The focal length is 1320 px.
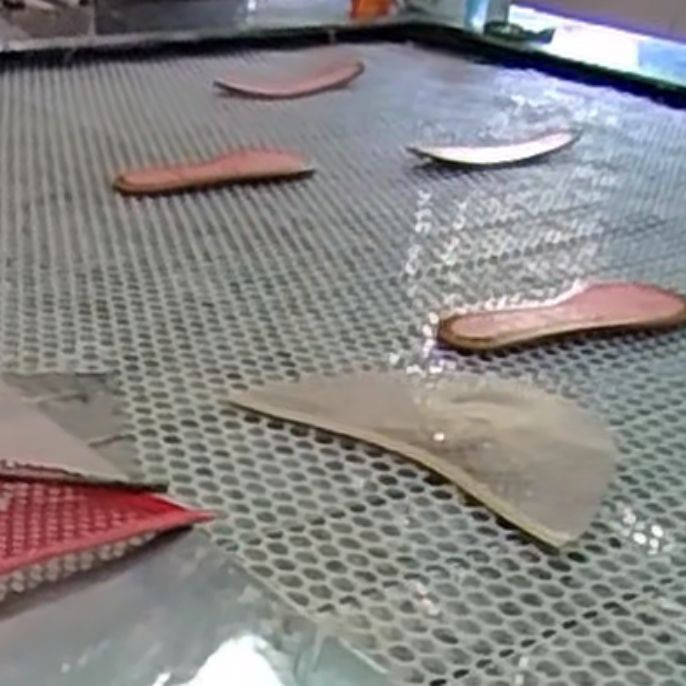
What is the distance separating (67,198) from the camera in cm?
115.2

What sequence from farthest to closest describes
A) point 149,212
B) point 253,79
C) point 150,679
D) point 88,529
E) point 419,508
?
point 253,79 → point 149,212 → point 419,508 → point 88,529 → point 150,679

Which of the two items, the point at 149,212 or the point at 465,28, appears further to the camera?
the point at 465,28

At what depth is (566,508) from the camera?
2.293ft

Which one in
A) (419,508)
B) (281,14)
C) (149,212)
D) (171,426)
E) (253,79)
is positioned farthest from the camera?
(281,14)

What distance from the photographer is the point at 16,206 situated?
1.120m

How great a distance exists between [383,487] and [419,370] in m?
0.168

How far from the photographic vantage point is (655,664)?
0.589m

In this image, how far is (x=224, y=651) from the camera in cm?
51.4

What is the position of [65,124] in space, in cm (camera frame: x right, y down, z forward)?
(-30.1, -23.7, 142.2)

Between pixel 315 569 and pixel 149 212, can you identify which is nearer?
pixel 315 569

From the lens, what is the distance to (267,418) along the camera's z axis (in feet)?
2.555

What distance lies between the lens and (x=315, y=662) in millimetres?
514

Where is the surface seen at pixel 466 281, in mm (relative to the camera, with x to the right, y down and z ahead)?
(97, -48, 1053)

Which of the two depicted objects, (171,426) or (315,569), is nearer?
(315,569)

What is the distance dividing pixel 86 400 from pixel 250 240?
36.0cm

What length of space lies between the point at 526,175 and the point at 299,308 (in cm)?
43.0

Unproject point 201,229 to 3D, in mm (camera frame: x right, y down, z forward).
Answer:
(-121, -97, 1127)

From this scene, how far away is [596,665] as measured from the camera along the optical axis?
583 millimetres

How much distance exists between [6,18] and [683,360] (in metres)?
1.195

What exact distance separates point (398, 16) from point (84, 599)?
1.666 metres

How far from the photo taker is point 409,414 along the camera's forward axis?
0.791 meters

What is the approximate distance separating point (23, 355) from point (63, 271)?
16.8 centimetres
